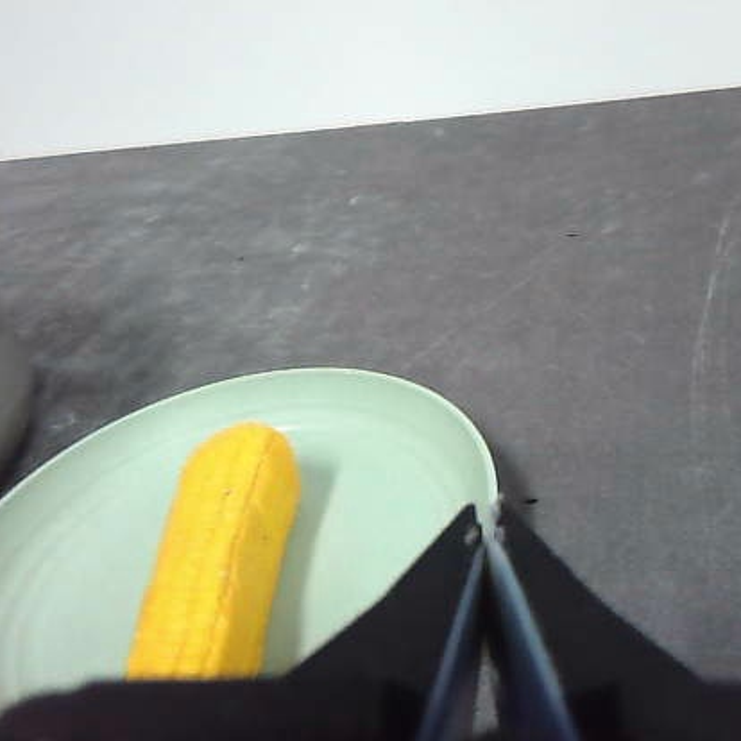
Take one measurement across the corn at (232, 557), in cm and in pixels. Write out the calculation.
Real span ≈ 4.0 cm
Edges: (160, 542), (279, 568)
Span in the image = √((279 − 160)² + (568 − 542)²) = 122 px
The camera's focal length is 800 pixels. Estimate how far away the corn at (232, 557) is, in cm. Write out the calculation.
Depth = focal length × real span / span in the image = 800 × 4.0 / 122 = 26.2 cm
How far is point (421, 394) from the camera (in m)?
0.34
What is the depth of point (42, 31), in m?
0.77
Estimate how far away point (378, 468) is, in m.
0.33
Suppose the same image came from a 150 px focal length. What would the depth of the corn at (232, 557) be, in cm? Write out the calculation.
Depth = focal length × real span / span in the image = 150 × 4.0 / 122 = 4.9 cm
